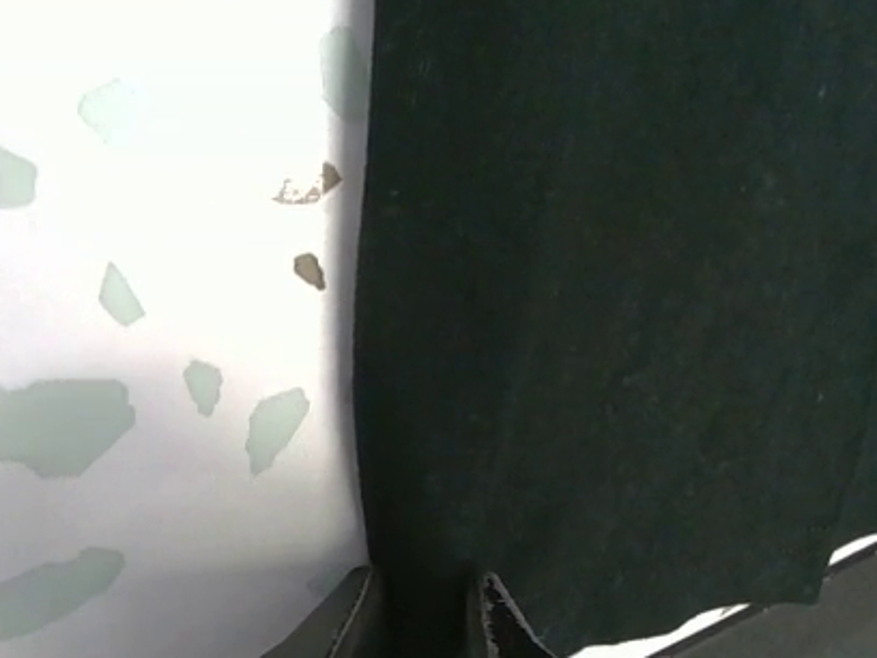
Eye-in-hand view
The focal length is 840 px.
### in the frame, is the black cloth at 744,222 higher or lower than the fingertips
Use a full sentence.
In the frame, the black cloth at 744,222 appears higher than the fingertips.

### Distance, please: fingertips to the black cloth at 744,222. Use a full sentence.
The separation between the fingertips and the black cloth at 744,222 measures 0.090 metres.

